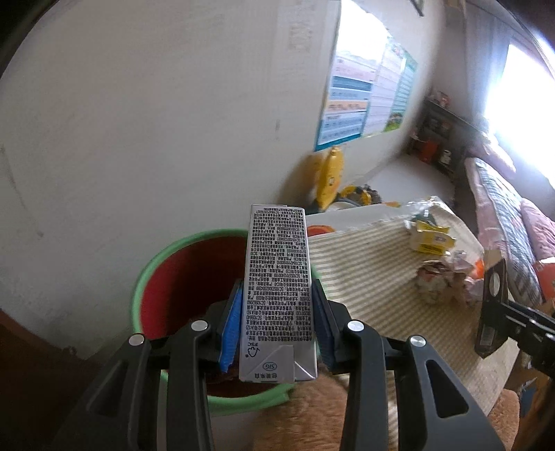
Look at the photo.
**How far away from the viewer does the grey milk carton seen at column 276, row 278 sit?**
I'd say 4.4 in.

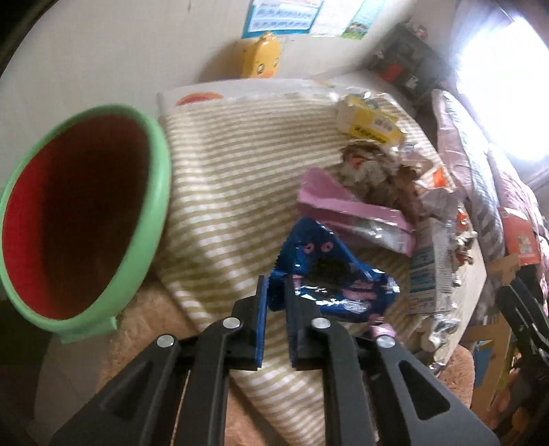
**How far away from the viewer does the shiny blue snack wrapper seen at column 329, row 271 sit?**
I'd say 5.0 in.

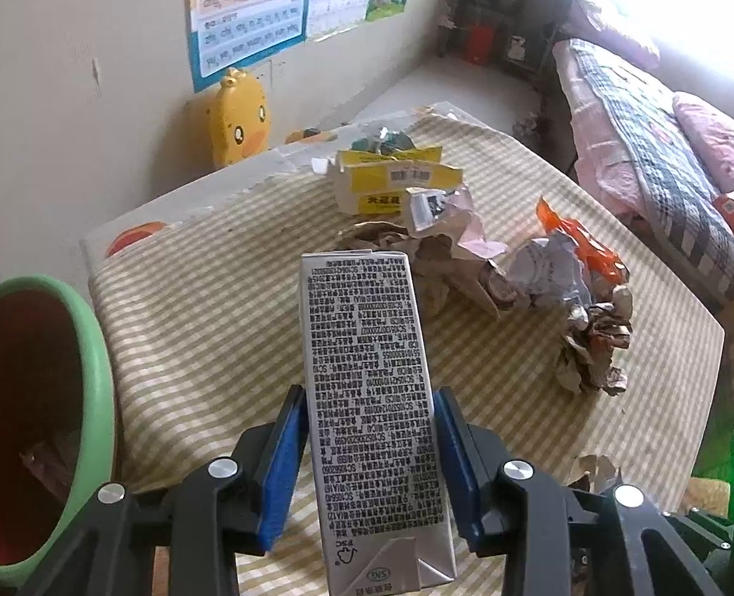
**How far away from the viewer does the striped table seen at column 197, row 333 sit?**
I'd say 10.0 in.

